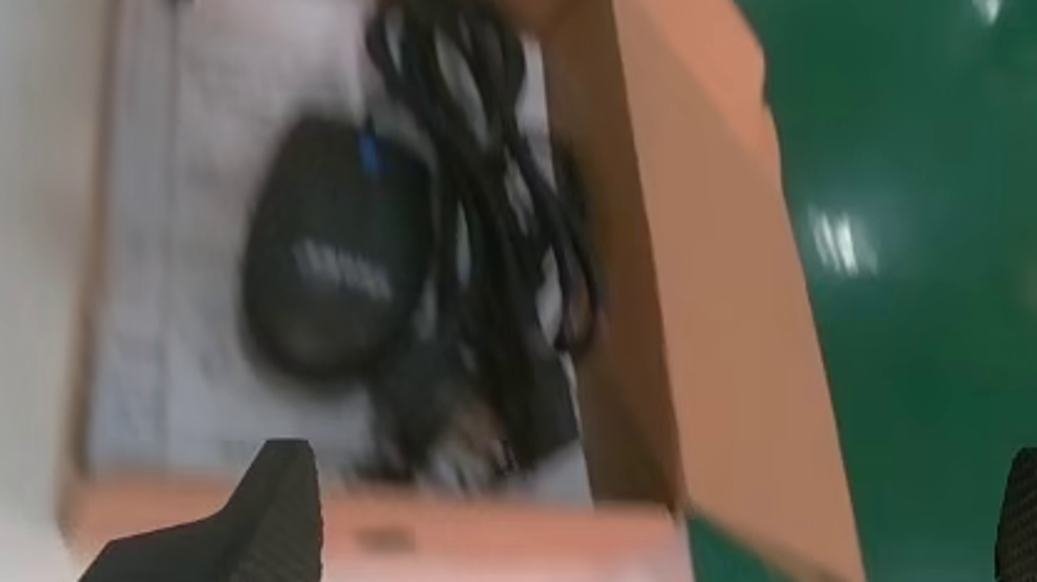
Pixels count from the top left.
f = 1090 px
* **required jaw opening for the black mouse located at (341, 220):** 5.7 centimetres
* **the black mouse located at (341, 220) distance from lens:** 34.4 centimetres
